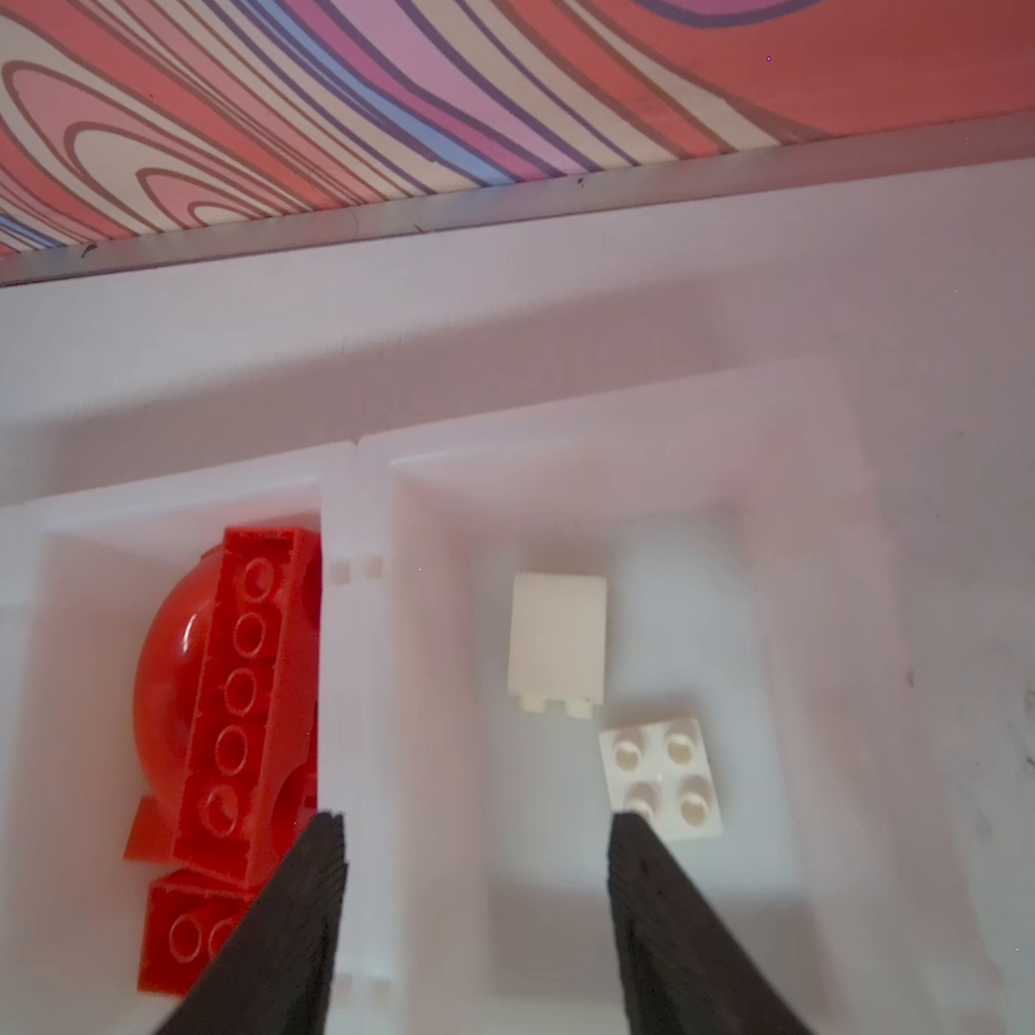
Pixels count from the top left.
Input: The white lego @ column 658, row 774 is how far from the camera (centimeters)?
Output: 18.3
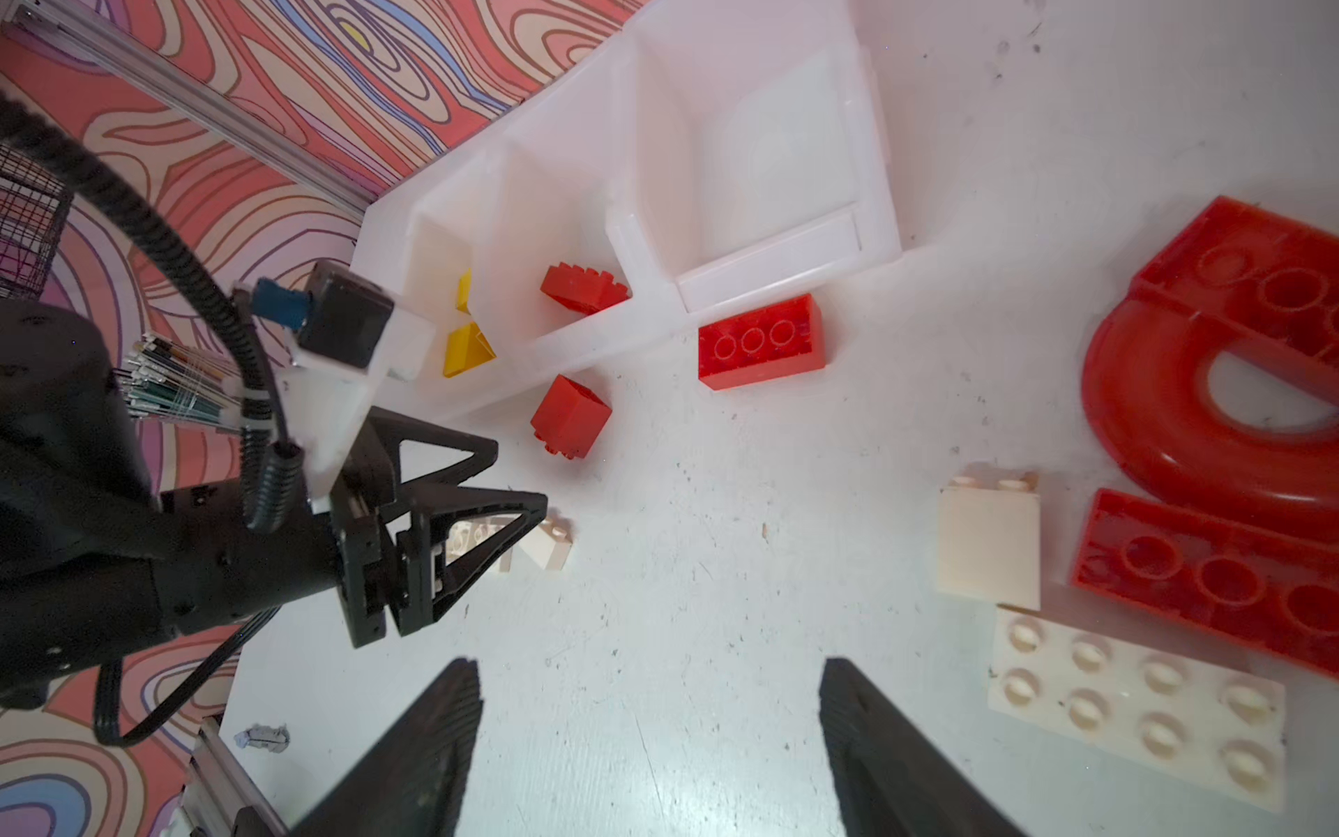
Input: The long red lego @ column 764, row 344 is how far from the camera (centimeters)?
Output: 24.5
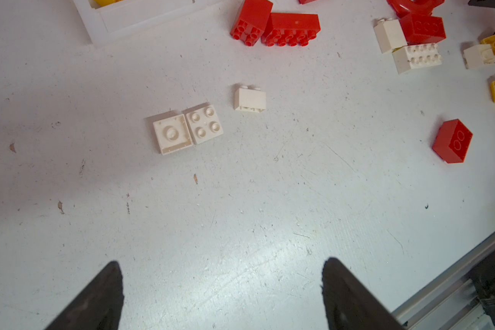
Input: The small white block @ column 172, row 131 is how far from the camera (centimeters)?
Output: 26.0
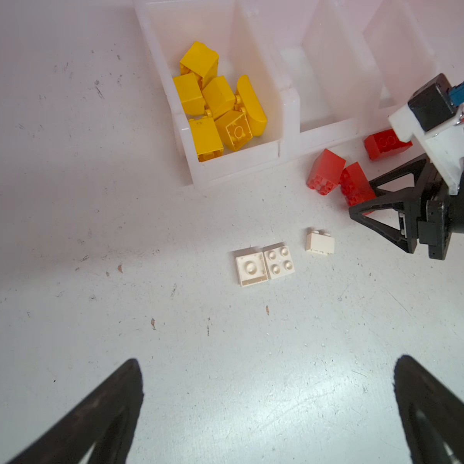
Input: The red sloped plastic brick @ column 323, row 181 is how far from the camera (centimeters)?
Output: 33.0
